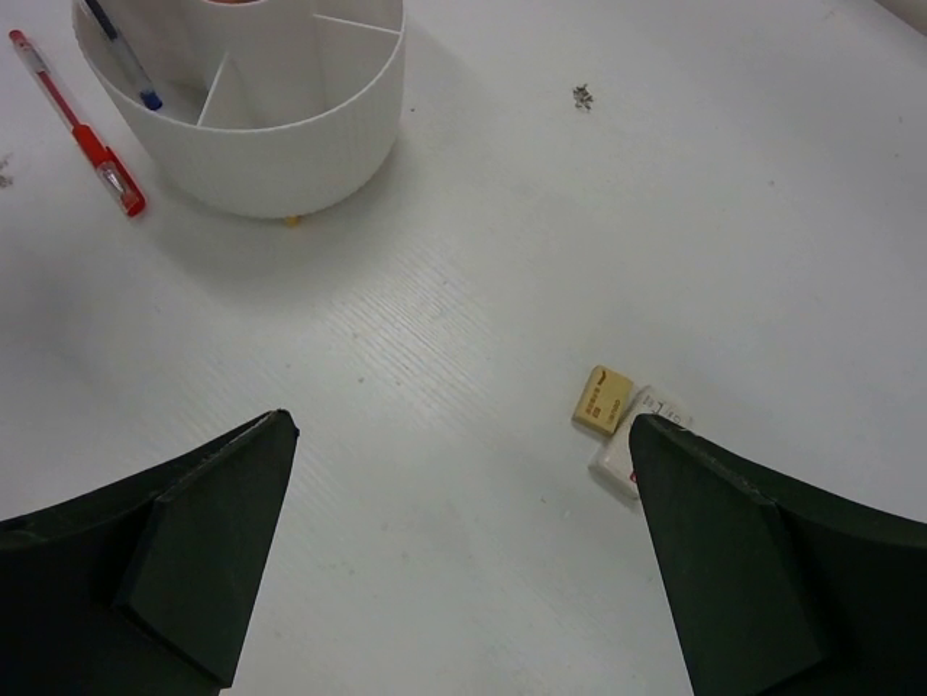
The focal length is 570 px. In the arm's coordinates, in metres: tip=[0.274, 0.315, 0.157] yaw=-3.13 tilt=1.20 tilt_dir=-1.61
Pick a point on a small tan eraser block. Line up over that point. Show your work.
Small tan eraser block: at (606, 392)
Going straight down, the gripper lands at: (425, 486)
Gap right in the image ≈ 0.095 m
Gap up in the image ≈ 0.049 m
Image right, in the arm's axes = (cos(yaw), sin(yaw)) = (cos(-3.13), sin(-3.13)) = (-1.000, -0.012)
Image up, in the arm's axes = (-sin(yaw), cos(yaw)) = (0.012, -1.000)
Move = gap right * image right + gap up * image up = 0.095 * (-1.000, -0.012) + 0.049 * (0.012, -1.000) = (-0.094, -0.050) m
New position = tip + move = (0.274, 0.315) + (-0.094, -0.050) = (0.180, 0.265) m
Distance to move = sqrt((-0.094)^2 + (-0.050)^2) = 0.106 m
Lined up before the move (within 0.02 m)? 0.106 >= 0.02, so no
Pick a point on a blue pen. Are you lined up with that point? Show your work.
Blue pen: at (123, 51)
Going straight down, the gripper lands at: (425, 486)
Gap right in the image ≈ -0.152 m
Gap up in the image ≈ 0.190 m
Image right, in the arm's axes = (cos(yaw), sin(yaw)) = (cos(-3.13), sin(-3.13)) = (-1.000, -0.012)
Image up, in the arm's axes = (-sin(yaw), cos(yaw)) = (0.012, -1.000)
Move = gap right * image right + gap up * image up = -0.152 * (-1.000, -0.012) + 0.190 * (0.012, -1.000) = (0.154, -0.188) m
New position = tip + move = (0.274, 0.315) + (0.154, -0.188) = (0.428, 0.127) m
Distance to move = sqrt(0.154^2 + (-0.188)^2) = 0.243 m
Lined up (within 0.02 m)? 0.243 >= 0.02, so no
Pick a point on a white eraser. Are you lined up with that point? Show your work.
White eraser: at (613, 463)
Going straight down, the gripper lands at: (425, 486)
Gap right in the image ≈ 0.095 m
Gap up in the image ≈ 0.011 m
Image right, in the arm's axes = (cos(yaw), sin(yaw)) = (cos(-3.13), sin(-3.13)) = (-1.000, -0.012)
Image up, in the arm's axes = (-sin(yaw), cos(yaw)) = (0.012, -1.000)
Move = gap right * image right + gap up * image up = 0.095 * (-1.000, -0.012) + 0.011 * (0.012, -1.000) = (-0.095, -0.012) m
New position = tip + move = (0.274, 0.315) + (-0.095, -0.012) = (0.179, 0.303) m
Distance to move = sqrt((-0.095)^2 + (-0.012)^2) = 0.096 m
Lined up (within 0.02 m)? 0.096 >= 0.02, so no
